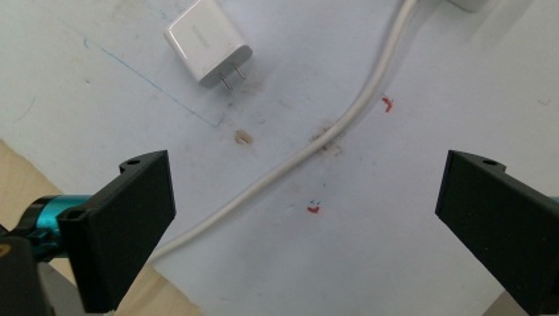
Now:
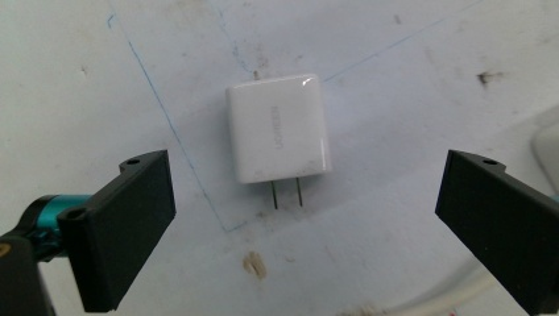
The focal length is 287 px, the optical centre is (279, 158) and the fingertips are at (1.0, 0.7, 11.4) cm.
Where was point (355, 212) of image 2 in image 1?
[286, 69]
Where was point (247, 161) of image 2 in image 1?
[194, 66]
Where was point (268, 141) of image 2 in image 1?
[200, 48]
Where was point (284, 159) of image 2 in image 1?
[214, 53]
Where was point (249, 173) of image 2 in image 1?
[199, 72]
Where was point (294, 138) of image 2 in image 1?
[212, 36]
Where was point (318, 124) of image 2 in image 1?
[221, 20]
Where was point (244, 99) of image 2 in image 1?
[175, 34]
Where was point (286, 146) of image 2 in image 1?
[210, 44]
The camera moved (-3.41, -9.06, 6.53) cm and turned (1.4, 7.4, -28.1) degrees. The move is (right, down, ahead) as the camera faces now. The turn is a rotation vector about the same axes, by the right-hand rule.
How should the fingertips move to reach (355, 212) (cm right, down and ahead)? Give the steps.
Match in image 1: (286, 69)
Lens distortion: small
Corrected for the turn = (286, 69) rotated by (-1.4, -7.4, 28.1) degrees = (289, 81)
Disparity in y = 81 − 212 = -131 px
Pixels from centre = 81 − 158 = -77 px
Depth = (focal length × move down − pixels from centre × move ahead) / disparity = (287 × (-9.06) − (-77) × 6.53) / (-131) = (-2600.22 − (-502.81)) / (-131) = -2097.41 / (-131) = 16.0 cm
Right of the camera = (x − centre x) × depth / focal length = (355 − 279) × 16.0 / 287 = 4.2 cm
Down from the camera = (y − centre y) × depth / focal length = (212 − 158) × 16.0 / 287 = 3.0 cm
Offset = (right, down, depth) − fingertips = (4.2, 3.0, 16.0) − (1.0, 0.7, 11.4) = (3.2, 2.3, 4.6) cm
Would the fingertips close on that exact spot? no
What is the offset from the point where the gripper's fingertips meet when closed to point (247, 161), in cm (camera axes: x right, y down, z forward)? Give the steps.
Match in image 1: (194, 66)
Lens distortion: small
Corrected for the turn = (194, 66) rotated by (-1.4, -7.4, 28.1) degrees = (209, 31)
Disparity in y = 31 − 161 = -130 px
Pixels from centre = 31 − 158 = -127 px
Depth = (focal length × move down − pixels from centre × move ahead) / disparity = (287 × (-9.06) − (-127) × 6.53) / (-130) = (-2600.22 − (-829.31)) / (-130) = -1770.91 / (-130) = 13.6 cm
Right of the camera = (x − centre x) × depth / focal length = (247 − 279) × 13.6 / 287 = -1.5 cm
Down from the camera = (y − centre y) × depth / focal length = (161 − 158) × 13.6 / 287 = 0.1 cm
Offset = (right, down, depth) − fingertips = (-1.5, 0.1, 13.6) − (1.0, 0.7, 11.4) = (-2.5, -0.6, 2.2) cm
Would the fingertips close on that exact spot? no
